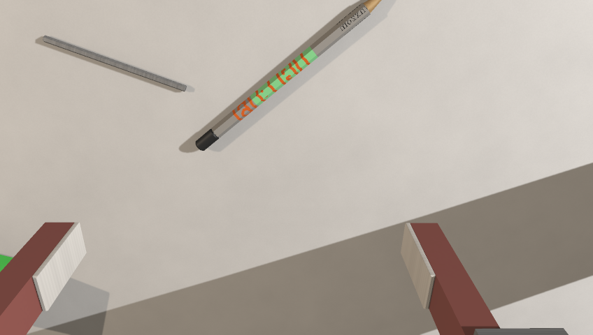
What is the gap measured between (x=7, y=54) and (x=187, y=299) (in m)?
0.203

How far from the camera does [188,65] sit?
26.0 cm

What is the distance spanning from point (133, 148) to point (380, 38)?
17.0 cm

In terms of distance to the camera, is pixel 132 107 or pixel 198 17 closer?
pixel 198 17

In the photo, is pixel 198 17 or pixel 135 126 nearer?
pixel 198 17

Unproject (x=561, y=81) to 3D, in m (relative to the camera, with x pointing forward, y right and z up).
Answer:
(0.264, 0.161, 0.053)

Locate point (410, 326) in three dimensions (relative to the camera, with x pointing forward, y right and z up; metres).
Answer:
(0.338, 0.089, -0.125)

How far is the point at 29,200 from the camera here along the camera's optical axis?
0.295 metres

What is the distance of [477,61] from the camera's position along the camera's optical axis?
259 mm

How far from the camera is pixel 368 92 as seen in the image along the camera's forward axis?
0.266m

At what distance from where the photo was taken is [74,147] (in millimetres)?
280

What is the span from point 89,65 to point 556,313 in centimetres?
37.6

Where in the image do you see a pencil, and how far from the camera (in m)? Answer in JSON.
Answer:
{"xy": [287, 73], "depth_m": 0.254}

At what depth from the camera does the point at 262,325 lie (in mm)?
337

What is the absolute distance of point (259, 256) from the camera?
1.026 ft

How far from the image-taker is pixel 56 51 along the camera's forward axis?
0.256 meters

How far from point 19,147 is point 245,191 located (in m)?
0.148
